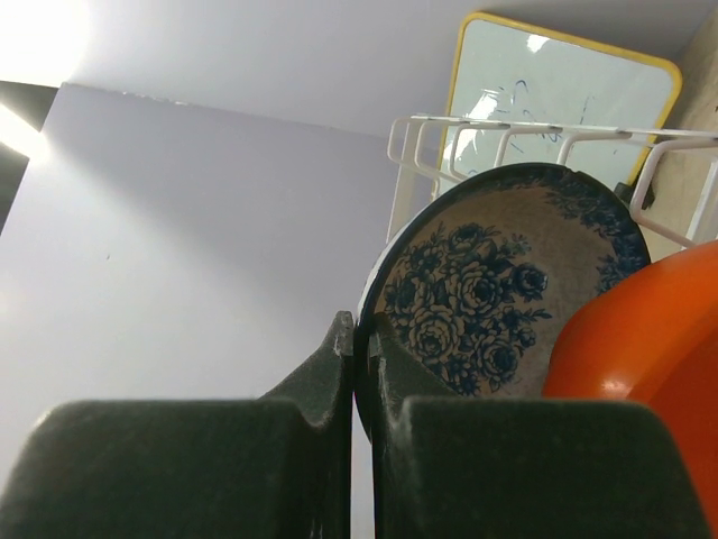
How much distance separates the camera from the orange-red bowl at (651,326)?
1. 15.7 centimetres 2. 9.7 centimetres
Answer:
2
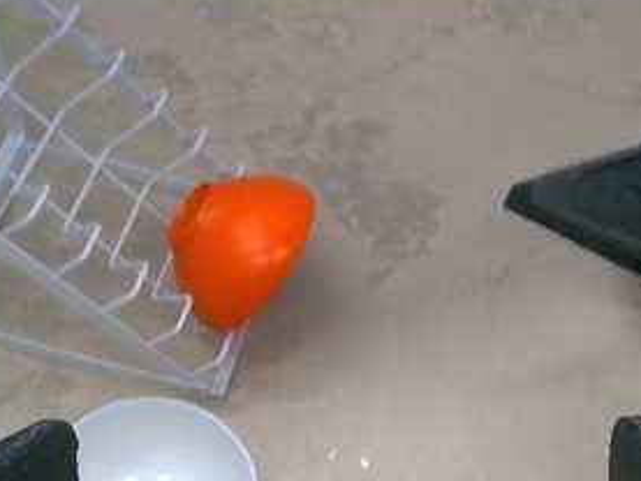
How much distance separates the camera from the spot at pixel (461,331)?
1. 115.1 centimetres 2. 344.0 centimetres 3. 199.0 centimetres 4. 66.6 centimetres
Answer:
4
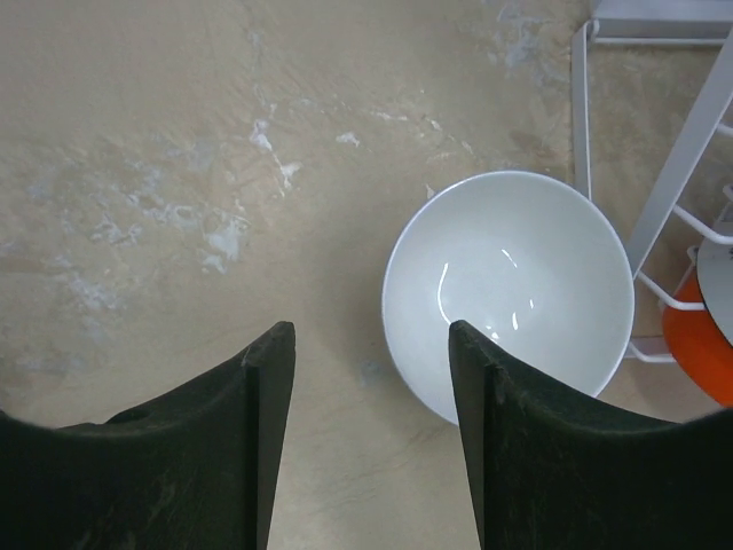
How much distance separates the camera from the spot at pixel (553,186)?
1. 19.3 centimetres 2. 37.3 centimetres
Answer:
1
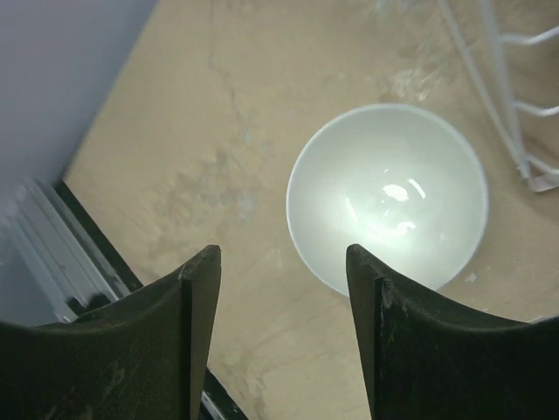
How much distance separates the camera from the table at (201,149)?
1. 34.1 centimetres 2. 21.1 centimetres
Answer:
1
